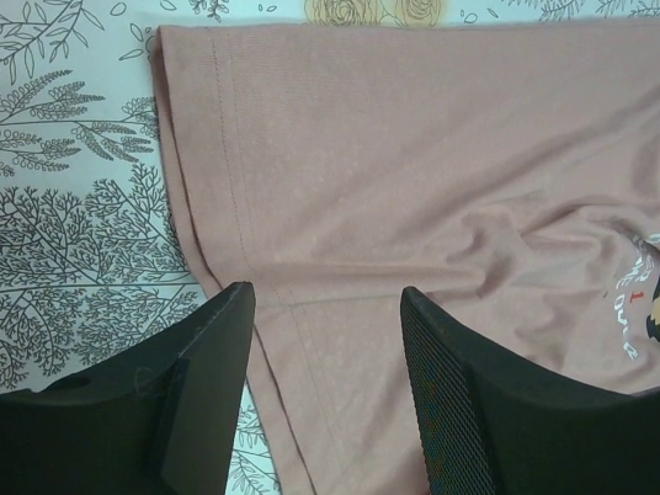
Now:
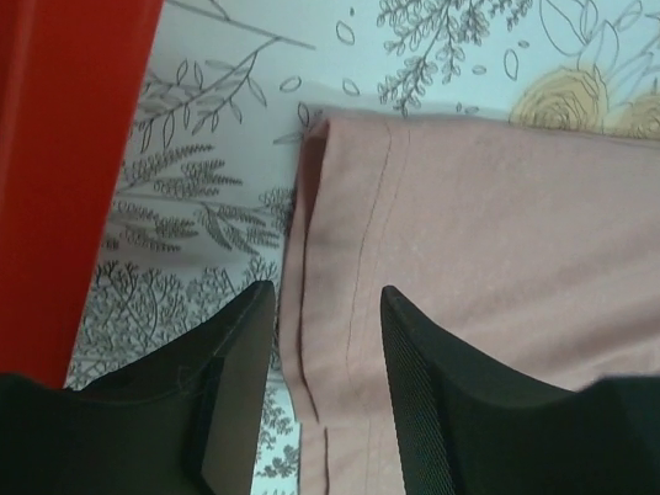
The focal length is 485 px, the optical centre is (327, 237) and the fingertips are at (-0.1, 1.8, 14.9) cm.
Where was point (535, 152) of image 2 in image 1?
[336, 40]
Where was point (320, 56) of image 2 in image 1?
out of view
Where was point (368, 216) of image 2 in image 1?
[219, 114]
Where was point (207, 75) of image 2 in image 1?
[48, 12]
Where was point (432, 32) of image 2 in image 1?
out of view
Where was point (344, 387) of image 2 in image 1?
[247, 274]
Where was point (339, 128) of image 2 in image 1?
[169, 39]
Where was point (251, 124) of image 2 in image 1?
[97, 47]
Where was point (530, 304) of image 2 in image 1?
[386, 180]
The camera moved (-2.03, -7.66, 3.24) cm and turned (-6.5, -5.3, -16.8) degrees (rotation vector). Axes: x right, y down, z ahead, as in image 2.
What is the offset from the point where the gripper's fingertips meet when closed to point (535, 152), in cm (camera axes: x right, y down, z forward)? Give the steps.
Match in image 1: (336, 40)
Lens distortion: small
Corrected for the turn = (336, 40) rotated by (6.5, 5.3, 16.8) degrees = (451, -11)
Shift in y = -11 - 152 = -163 px
Pixels from centre = -11 - 237 = -248 px
Depth = (focal length · move down - pixels from centre · move ahead) / shift = (485 · (-7.66) - (-248) · 3.24) / (-163) = (-3715.1 - (-803.52)) / (-163) = -2911.58 / (-163) = 17.9 cm
Right of the camera = (x - centre x) · depth / focal length = (535 - 327) · 17.9 / 485 = 7.7 cm
Down from the camera = (y - centre y) · depth / focal length = (152 - 237) · 17.9 / 485 = -3.1 cm
Offset = (right, down, depth) - fingertips = (7.7, -3.1, 17.9) - (-0.1, 1.8, 14.9) = (7.8, -4.9, 3.0) cm
Would the fingertips close on that exact spot? no
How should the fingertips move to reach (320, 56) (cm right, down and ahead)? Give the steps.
Match in image 1: out of view, so can't triangulate
Depth by eye ≈ 13.6 cm
Right of the camera = (x - centre x) · depth / focal length = (320 - 327) · 13.6 / 485 = -0.2 cm
Down from the camera = (y - centre y) · depth / focal length = (56 - 237) · 13.6 / 485 = -5.1 cm
Offset = (right, down, depth) - fingertips = (-0.2, -5.1, 13.6) - (-0.1, 1.8, 14.9) = (-0.1, -6.9, -1.3) cm
Would the fingertips close on that exact spot? no
